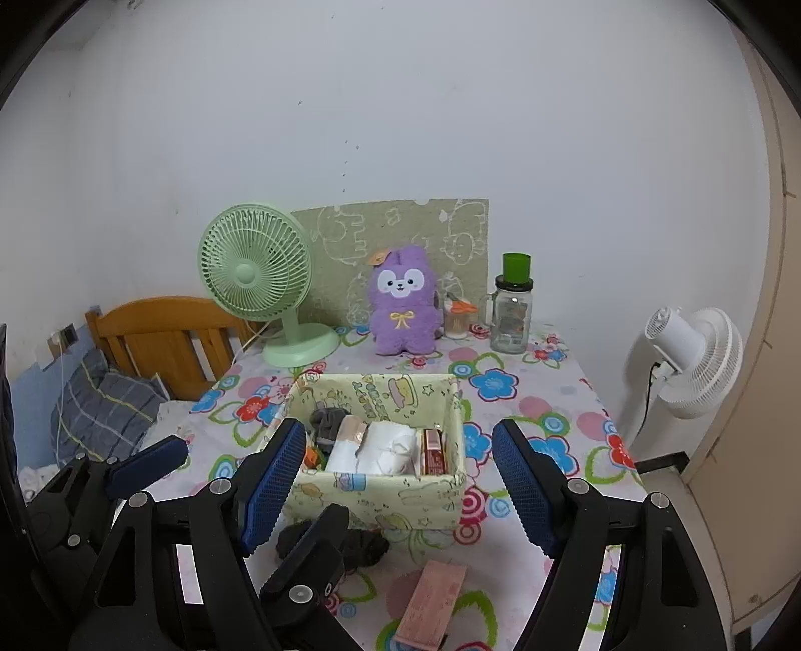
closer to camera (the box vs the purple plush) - the box
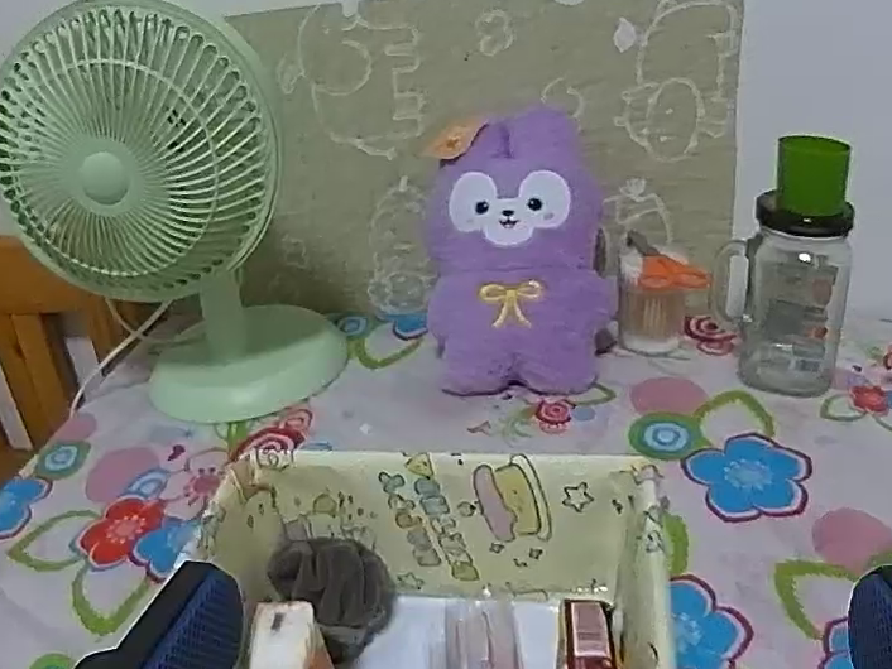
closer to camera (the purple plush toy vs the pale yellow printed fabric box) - the pale yellow printed fabric box
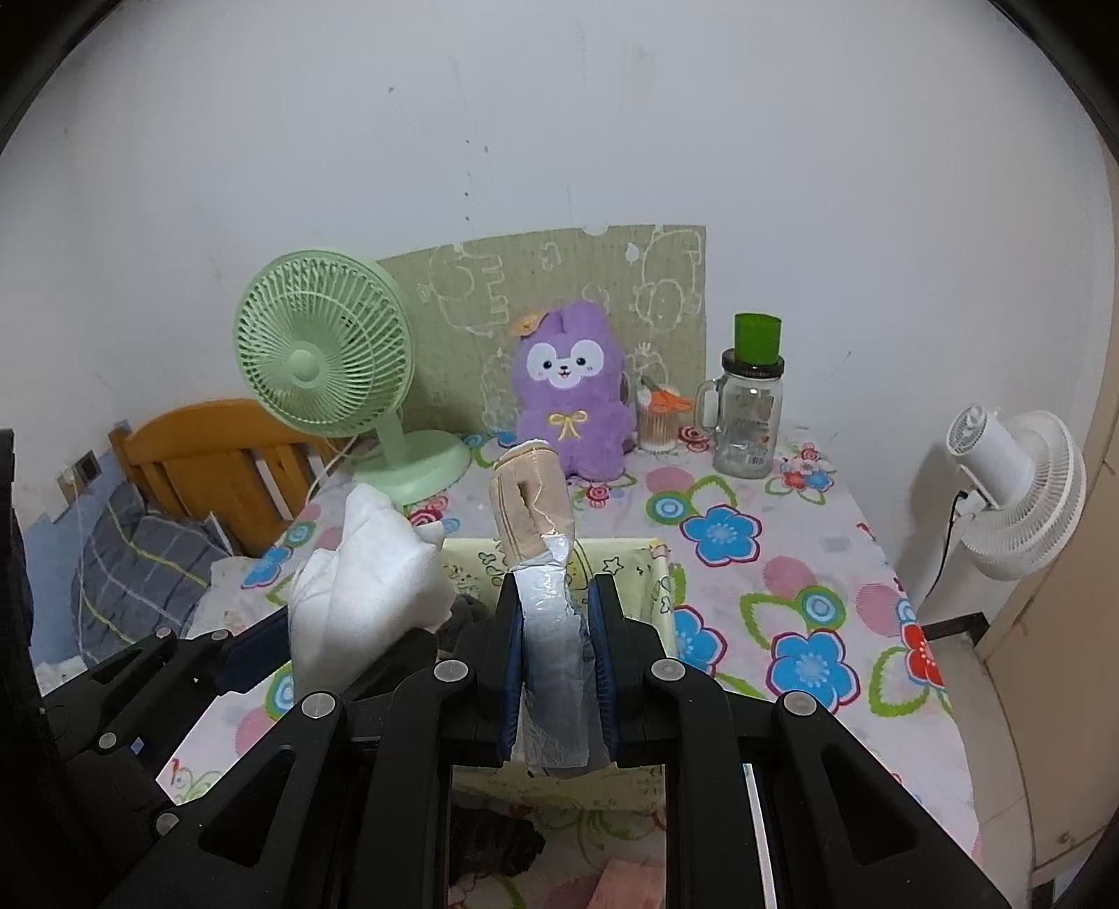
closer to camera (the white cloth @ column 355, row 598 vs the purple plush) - the white cloth
